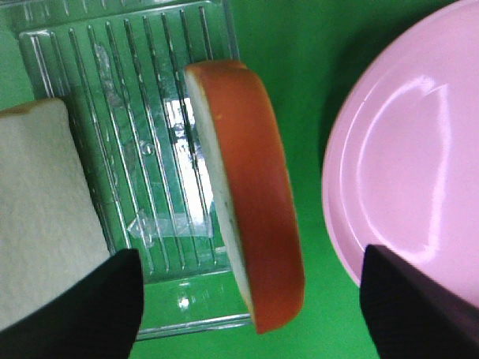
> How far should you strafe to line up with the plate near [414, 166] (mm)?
105 mm to the right
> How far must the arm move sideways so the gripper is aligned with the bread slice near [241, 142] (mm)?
3 mm to the left
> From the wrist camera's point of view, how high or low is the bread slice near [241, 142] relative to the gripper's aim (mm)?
41 mm up
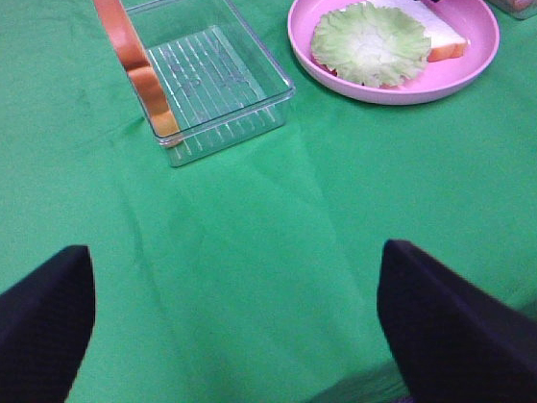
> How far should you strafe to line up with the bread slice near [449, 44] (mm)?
222 mm to the right
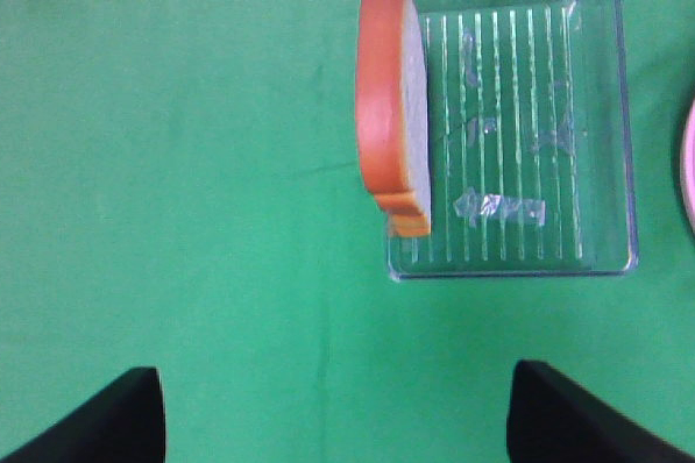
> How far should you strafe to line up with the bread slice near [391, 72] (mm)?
27 mm to the right
